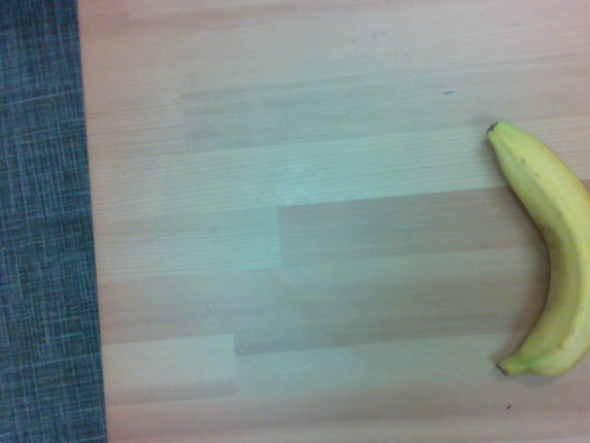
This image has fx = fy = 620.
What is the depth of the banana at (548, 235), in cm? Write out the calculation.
Actual size ≈ 14.8 cm
Opposite edges: (545, 145), (555, 374)
Size in the image = √((555 − 545)² + (374 − 145)²) = 229 px
Depth = focal length × actual size ÷ size in the image = 620 × 14.8 ÷ 229 = 40.1 cm
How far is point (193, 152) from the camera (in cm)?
44.7
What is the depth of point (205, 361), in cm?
44.0
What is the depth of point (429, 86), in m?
0.443
